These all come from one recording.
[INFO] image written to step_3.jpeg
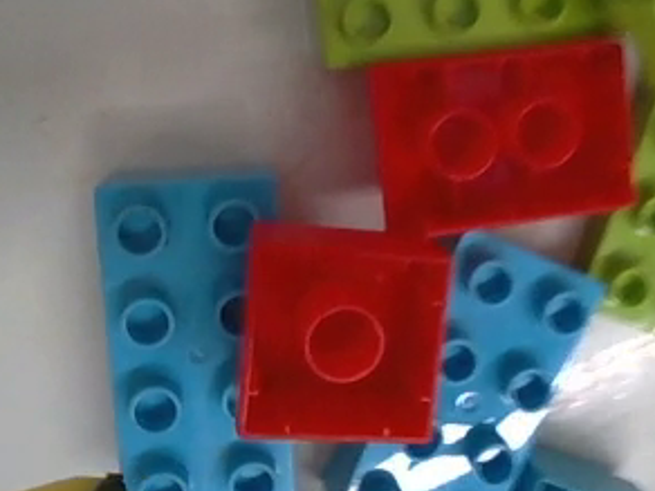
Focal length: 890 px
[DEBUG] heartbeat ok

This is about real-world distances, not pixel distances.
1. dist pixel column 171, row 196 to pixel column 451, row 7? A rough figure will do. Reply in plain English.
The estimated distance from pixel column 451, row 7 to pixel column 171, row 196 is 60 mm.
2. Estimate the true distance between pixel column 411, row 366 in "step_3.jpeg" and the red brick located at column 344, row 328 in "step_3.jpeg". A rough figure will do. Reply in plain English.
The segment joining pixel column 411, row 366 in "step_3.jpeg" and the red brick located at column 344, row 328 in "step_3.jpeg" has a length of 13 mm.
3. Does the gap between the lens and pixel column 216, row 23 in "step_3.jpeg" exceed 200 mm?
no
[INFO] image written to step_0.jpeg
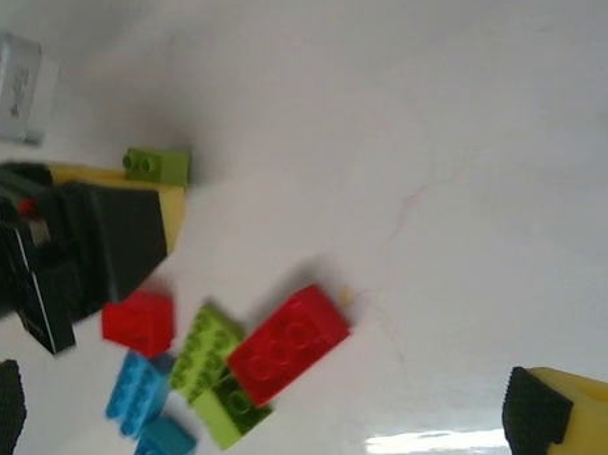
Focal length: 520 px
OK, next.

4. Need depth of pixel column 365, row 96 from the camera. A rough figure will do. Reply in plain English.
The camera sees pixel column 365, row 96 at a depth of 239 mm.
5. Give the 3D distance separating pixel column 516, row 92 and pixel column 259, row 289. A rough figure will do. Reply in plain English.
The Euclidean distance from pixel column 516, row 92 to pixel column 259, row 289 measures 161 mm.
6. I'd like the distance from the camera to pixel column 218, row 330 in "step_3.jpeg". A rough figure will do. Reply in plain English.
Pixel column 218, row 330 in "step_3.jpeg" appears at a camera distance of 158 mm.
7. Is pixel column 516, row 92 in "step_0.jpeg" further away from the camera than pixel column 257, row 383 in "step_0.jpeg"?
no
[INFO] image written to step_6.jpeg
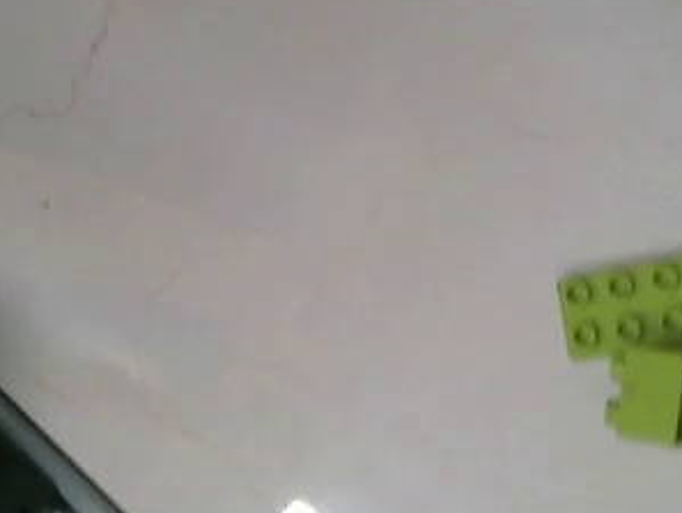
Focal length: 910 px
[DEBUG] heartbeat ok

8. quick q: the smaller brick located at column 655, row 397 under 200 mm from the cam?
no
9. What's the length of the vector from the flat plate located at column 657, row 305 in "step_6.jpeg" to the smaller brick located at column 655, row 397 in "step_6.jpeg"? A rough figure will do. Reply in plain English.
Between the flat plate located at column 657, row 305 in "step_6.jpeg" and the smaller brick located at column 655, row 397 in "step_6.jpeg", the distance is 39 mm.
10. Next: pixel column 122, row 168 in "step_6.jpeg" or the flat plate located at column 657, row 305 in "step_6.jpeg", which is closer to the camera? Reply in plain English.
Comparing pixel column 122, row 168 in "step_6.jpeg" with the flat plate located at column 657, row 305 in "step_6.jpeg", the nearer to the camera is the flat plate located at column 657, row 305 in "step_6.jpeg".
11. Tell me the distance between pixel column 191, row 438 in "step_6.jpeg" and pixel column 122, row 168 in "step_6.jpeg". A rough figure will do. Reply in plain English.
Straight-line distance, pixel column 191, row 438 in "step_6.jpeg" to pixel column 122, row 168 in "step_6.jpeg": 152 mm.
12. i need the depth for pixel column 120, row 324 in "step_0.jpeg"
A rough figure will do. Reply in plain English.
The distance between the camera and pixel column 120, row 324 in "step_0.jpeg" comes out to 324 mm.
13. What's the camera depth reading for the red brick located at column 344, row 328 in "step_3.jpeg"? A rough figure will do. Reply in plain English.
The red brick located at column 344, row 328 in "step_3.jpeg" is at a depth of 142 mm.
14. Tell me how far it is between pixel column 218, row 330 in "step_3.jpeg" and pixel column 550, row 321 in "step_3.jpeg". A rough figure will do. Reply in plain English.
Between pixel column 218, row 330 in "step_3.jpeg" and pixel column 550, row 321 in "step_3.jpeg", the distance is 62 mm.
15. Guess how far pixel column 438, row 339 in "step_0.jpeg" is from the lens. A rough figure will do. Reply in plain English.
From where the picture was taken, pixel column 438, row 339 in "step_0.jpeg" is about 243 mm away.
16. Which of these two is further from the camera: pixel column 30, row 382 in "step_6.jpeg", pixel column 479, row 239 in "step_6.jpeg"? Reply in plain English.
Of pixel column 30, row 382 in "step_6.jpeg" and pixel column 479, row 239 in "step_6.jpeg", the more distant from the viewpoint is pixel column 30, row 382 in "step_6.jpeg".
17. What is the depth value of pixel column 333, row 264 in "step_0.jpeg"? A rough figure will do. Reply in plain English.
In camera coordinates, pixel column 333, row 264 in "step_0.jpeg" has a depth of 263 mm.
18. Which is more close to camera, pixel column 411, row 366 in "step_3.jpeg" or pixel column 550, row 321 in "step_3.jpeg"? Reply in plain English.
Of pixel column 411, row 366 in "step_3.jpeg" and pixel column 550, row 321 in "step_3.jpeg", the camera is closer to pixel column 411, row 366 in "step_3.jpeg".
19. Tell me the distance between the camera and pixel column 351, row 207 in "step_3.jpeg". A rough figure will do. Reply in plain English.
The distance between the camera and pixel column 351, row 207 in "step_3.jpeg" comes out to 179 mm.
